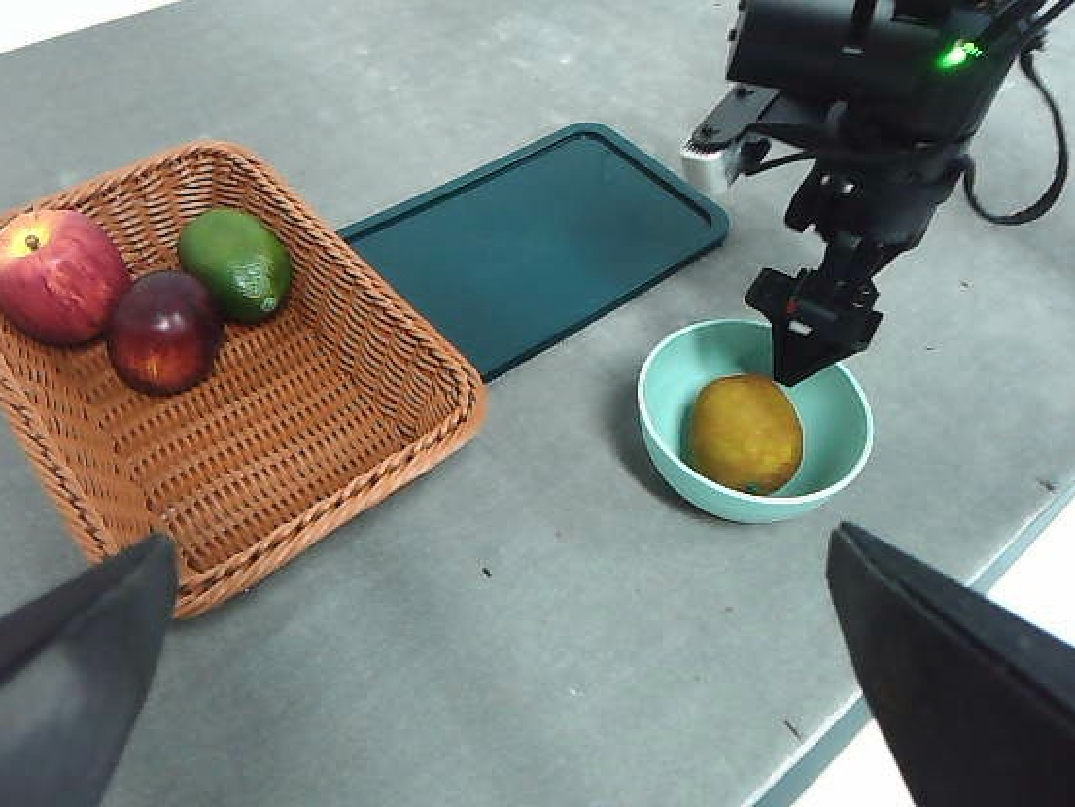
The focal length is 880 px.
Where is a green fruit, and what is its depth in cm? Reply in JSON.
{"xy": [226, 247], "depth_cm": 50.9}
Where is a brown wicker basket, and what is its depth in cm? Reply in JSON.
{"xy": [333, 399], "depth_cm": 50.9}
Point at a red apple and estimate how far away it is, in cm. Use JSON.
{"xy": [57, 277], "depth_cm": 47.7}
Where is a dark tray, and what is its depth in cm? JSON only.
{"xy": [527, 247], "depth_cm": 61.1}
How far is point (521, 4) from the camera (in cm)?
84.0
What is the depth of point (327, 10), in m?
0.816
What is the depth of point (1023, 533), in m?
0.483
